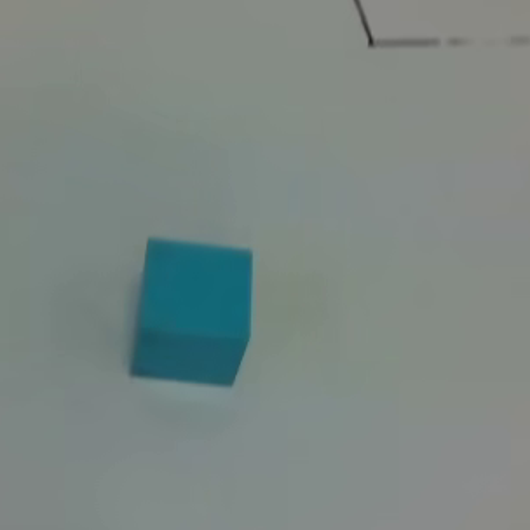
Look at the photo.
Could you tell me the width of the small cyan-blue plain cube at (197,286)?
The small cyan-blue plain cube at (197,286) measures 3.7 cm across.
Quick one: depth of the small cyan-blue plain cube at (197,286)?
The small cyan-blue plain cube at (197,286) sits 35.0 cm from the camera.
